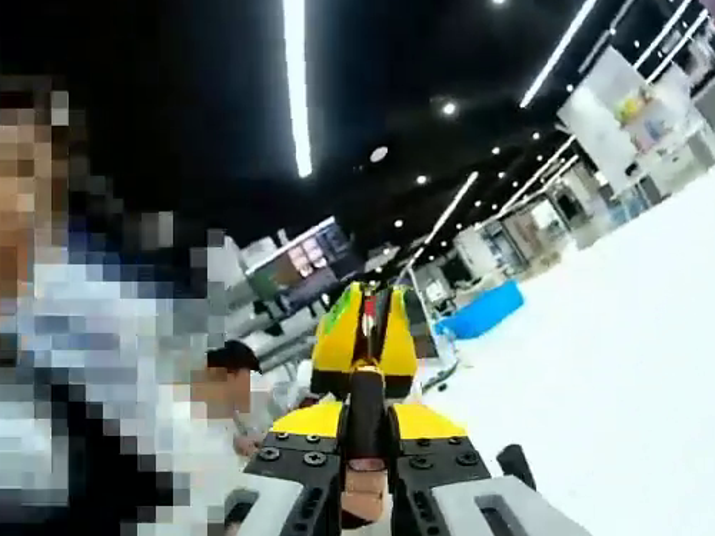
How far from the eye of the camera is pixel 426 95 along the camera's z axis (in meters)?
3.10

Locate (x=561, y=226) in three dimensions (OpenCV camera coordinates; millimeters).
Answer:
(3777, -759, 4649)

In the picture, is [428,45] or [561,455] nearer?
[561,455]

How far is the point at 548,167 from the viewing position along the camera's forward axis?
486.3 centimetres

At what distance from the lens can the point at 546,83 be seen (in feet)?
11.31

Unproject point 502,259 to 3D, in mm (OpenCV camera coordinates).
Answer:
(2689, -150, 5149)

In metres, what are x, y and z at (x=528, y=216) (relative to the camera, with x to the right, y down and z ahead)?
(3.186, -0.957, 4.939)

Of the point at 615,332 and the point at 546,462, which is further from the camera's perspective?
the point at 615,332

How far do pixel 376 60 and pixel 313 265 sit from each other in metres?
2.12

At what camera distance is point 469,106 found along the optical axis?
11.533ft

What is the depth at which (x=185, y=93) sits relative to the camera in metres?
1.88

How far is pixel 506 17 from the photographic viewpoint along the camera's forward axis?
215.1 cm

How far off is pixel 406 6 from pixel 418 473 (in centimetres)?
301.0

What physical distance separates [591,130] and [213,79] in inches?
220.13

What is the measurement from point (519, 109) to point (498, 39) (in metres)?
1.77

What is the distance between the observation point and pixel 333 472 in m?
0.07

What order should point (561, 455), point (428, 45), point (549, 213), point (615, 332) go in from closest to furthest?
point (561, 455)
point (615, 332)
point (428, 45)
point (549, 213)

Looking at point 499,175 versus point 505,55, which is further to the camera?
point 499,175

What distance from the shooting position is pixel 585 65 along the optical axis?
3.00m

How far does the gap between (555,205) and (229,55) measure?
219.91 inches

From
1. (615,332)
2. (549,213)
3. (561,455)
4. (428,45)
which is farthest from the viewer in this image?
(549,213)

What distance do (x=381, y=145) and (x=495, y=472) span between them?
3.87 meters

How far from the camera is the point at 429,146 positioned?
4.04m
